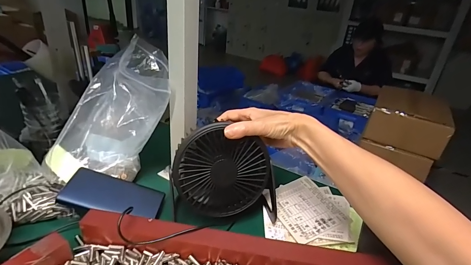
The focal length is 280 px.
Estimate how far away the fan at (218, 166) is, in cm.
38.1
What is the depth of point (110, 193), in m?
0.387
